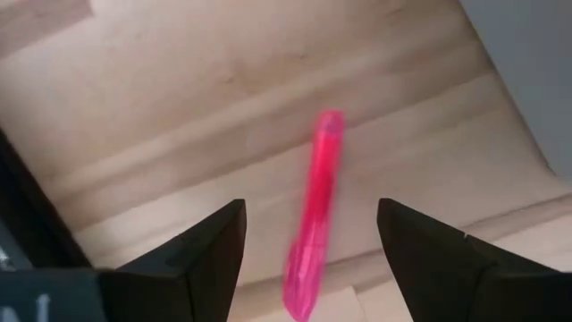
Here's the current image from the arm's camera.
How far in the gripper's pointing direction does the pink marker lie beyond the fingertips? 0.5 cm.
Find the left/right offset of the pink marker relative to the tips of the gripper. Left: 0.2 cm.
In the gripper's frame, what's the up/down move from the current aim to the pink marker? Down: 2.4 cm.
